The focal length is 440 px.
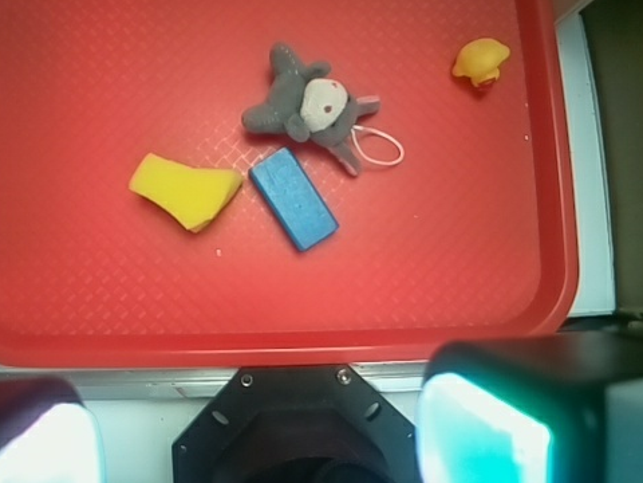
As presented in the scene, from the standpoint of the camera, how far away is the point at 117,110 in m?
0.272

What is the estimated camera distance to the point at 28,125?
0.264m

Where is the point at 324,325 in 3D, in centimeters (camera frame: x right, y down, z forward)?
(0.2, 5.4, 28.5)

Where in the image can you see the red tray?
(98,298)

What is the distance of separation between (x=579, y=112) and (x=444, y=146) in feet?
0.376

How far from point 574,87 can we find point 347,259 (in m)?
0.212

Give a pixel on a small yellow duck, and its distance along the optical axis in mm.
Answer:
(480,61), 290 mm

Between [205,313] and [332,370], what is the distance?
0.088 meters

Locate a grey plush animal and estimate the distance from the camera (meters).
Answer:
(306,106), 0.260 meters

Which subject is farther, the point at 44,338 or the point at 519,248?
the point at 519,248

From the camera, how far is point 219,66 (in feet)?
0.934

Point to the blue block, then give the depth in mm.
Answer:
[292,199], 271 mm

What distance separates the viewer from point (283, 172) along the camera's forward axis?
0.890 ft

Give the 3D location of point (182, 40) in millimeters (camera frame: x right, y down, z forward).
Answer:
(-91, -133, 283)

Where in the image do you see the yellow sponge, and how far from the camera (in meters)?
(186, 189), 0.249 meters

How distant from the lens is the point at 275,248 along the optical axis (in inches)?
11.13

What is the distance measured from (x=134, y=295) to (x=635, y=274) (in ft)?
1.116

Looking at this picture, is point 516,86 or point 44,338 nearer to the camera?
point 44,338

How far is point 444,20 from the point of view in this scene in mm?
311

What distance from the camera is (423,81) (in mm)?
306

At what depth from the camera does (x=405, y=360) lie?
284 mm
